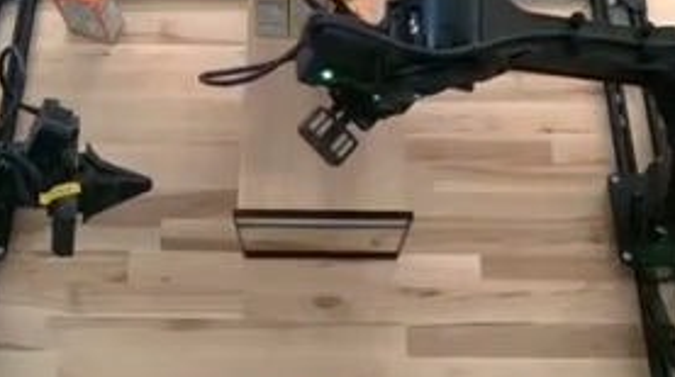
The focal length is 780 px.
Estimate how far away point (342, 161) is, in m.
0.759
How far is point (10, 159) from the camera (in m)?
0.773
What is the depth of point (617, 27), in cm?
64.1
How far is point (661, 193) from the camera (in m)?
0.899
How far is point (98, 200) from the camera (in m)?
0.806
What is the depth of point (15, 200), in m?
0.772
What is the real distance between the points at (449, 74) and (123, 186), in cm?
37.4
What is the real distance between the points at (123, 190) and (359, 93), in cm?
26.8
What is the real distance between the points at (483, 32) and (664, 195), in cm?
42.4
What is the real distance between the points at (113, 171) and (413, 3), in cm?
36.5
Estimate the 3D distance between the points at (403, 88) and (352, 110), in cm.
10.0
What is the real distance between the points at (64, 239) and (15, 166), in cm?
9.4
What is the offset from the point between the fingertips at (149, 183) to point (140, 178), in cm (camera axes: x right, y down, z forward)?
-0.9, -0.6, -0.6
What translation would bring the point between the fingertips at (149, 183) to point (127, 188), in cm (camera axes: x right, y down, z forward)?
-2.0, 0.3, -1.7
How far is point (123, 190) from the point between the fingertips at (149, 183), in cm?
3.1
